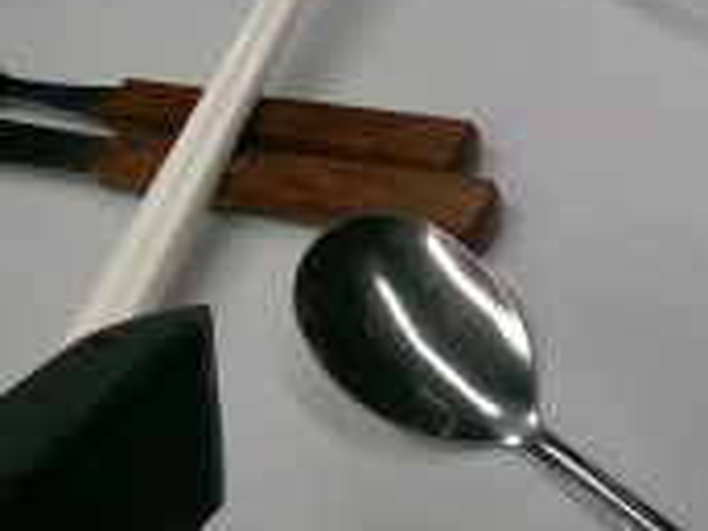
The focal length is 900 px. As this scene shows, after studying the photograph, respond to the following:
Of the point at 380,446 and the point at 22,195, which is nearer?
the point at 380,446

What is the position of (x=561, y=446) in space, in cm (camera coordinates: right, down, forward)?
(3.6, 3.1, 15.0)

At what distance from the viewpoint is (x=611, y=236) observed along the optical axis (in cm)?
17.7

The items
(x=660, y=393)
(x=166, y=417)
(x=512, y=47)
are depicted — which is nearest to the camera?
(x=166, y=417)

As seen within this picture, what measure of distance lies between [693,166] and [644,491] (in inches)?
3.05

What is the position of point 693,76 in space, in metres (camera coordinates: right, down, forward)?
(0.080, -0.045, 0.203)

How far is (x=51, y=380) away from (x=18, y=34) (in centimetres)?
23.5

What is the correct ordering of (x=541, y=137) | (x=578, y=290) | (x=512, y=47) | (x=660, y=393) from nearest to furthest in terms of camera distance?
(x=660, y=393), (x=578, y=290), (x=541, y=137), (x=512, y=47)

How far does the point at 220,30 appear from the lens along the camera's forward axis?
0.871 feet

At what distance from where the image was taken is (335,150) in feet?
0.67

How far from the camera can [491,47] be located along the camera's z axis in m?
0.23

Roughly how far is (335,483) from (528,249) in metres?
0.06

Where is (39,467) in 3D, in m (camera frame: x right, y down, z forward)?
(-0.022, 0.014, 0.069)

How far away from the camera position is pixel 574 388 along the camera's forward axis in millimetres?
157

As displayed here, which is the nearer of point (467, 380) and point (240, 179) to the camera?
point (467, 380)

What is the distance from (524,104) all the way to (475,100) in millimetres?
12

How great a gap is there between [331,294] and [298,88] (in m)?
0.09

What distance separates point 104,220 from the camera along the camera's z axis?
0.22m

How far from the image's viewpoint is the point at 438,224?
0.18m

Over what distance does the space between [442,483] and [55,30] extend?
7.82 inches

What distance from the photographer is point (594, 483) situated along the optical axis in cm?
14.3

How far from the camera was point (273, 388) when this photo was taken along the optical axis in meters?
0.17
